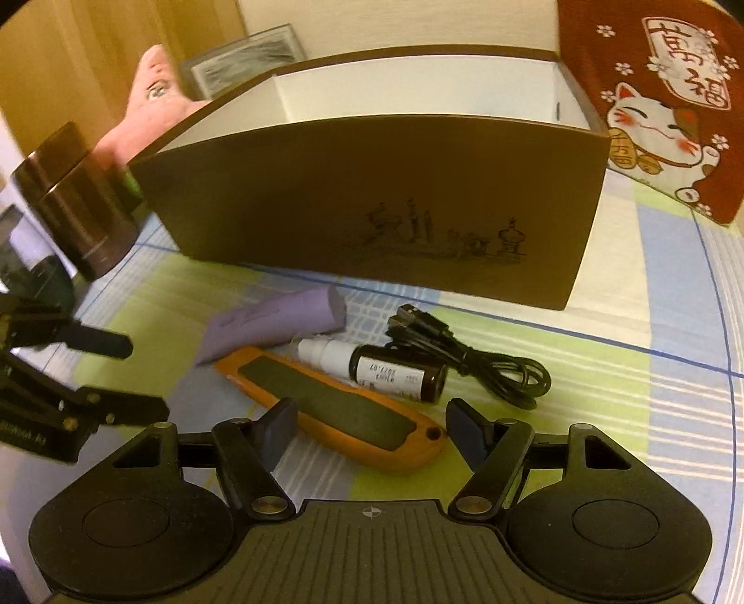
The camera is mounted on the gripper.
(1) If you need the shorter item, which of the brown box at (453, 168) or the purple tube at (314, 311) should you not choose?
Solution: the brown box
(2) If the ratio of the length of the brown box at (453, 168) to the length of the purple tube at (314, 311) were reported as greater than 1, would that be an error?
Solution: no
